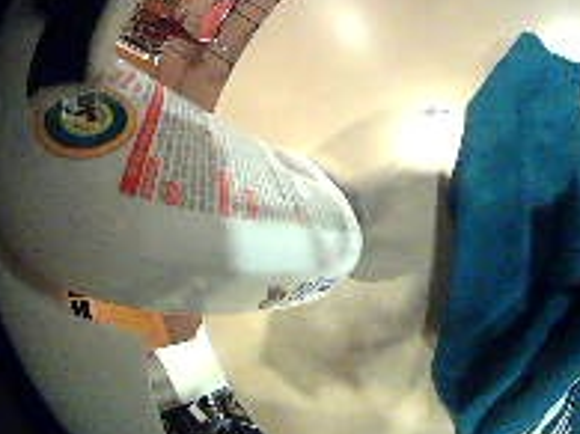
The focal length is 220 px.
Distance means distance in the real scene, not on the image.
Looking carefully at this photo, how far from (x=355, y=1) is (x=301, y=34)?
2.83 inches

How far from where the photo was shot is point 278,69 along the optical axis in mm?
225

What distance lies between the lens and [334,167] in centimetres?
16.9

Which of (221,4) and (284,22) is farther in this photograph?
(221,4)

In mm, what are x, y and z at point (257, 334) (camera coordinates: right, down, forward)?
(-40, 120, 232)

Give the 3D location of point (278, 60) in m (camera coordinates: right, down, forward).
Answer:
(-0.026, -0.173, 0.227)

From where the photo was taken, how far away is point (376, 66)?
14.8 cm

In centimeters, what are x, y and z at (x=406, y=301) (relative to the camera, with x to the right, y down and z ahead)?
(7.0, 5.9, 13.2)

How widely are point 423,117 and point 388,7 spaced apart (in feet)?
0.45

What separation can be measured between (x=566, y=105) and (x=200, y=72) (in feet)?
8.87

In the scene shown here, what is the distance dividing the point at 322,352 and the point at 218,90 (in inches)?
79.02

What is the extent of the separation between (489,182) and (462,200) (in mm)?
17

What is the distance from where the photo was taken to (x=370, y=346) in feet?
0.49

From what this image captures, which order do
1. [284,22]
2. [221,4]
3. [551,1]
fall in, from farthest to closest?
[221,4]
[284,22]
[551,1]

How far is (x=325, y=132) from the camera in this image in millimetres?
177

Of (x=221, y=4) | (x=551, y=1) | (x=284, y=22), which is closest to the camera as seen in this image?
(x=551, y=1)

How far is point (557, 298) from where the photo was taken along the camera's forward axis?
4.8 cm

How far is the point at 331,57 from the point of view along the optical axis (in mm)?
179

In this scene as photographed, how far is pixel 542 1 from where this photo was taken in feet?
0.14

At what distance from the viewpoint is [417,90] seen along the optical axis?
0.412 ft

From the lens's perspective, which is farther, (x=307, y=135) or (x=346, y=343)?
(x=307, y=135)

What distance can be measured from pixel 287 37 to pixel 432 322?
1.042ft

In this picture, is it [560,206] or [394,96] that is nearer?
[560,206]
